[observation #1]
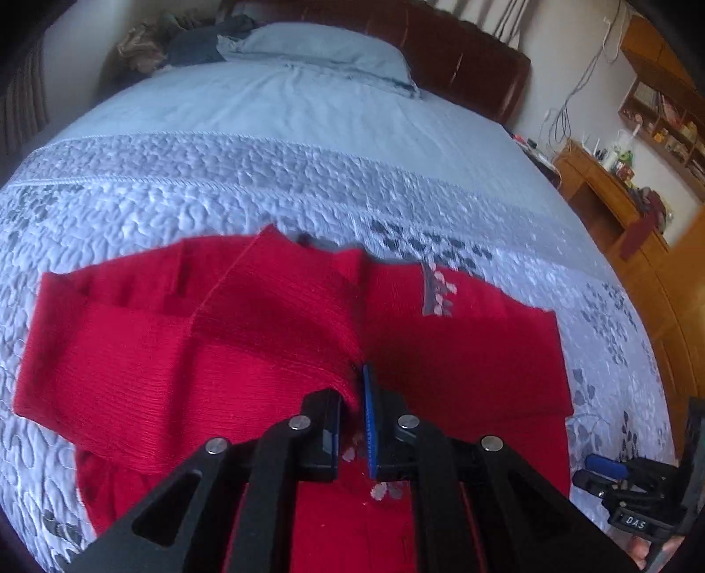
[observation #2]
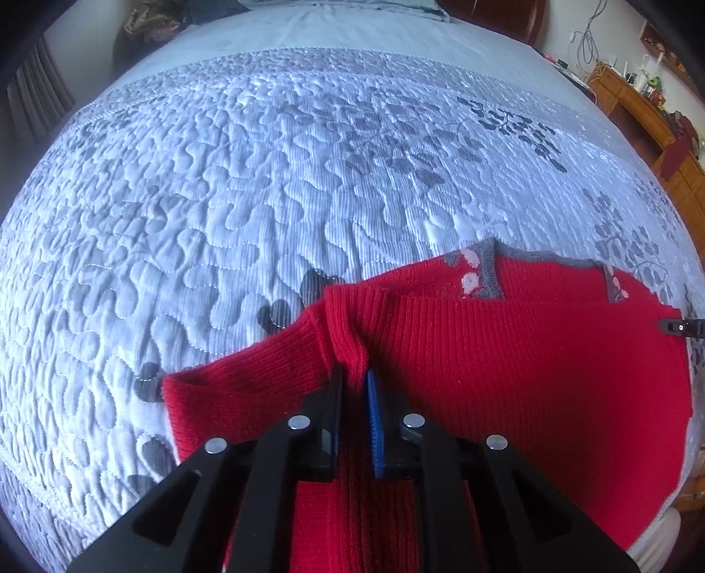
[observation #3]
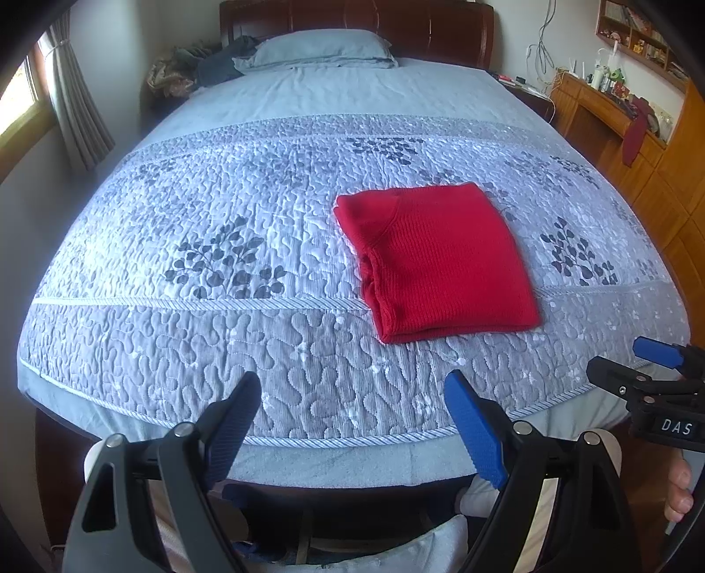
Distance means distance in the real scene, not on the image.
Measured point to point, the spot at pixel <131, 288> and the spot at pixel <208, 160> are 39.6 centimeters apart.
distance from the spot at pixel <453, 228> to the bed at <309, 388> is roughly 27.7 centimeters
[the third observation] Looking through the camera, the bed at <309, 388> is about 27.2 centimeters away.
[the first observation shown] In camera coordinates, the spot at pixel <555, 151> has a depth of 143.4 centimeters.
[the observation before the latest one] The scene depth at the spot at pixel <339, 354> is 11.9 centimeters.
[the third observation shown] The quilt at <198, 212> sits 43.8 centimeters from the camera.
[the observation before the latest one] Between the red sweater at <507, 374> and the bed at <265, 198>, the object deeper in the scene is the bed.
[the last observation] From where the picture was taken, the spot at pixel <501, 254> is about 31.2 centimeters away.
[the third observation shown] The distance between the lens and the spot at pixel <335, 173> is 50.3 centimeters.
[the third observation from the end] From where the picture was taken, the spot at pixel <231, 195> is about 28.1 centimeters away.
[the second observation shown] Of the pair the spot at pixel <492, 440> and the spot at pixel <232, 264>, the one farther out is the spot at pixel <232, 264>.
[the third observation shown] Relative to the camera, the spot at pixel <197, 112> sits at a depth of 75.5 centimeters.
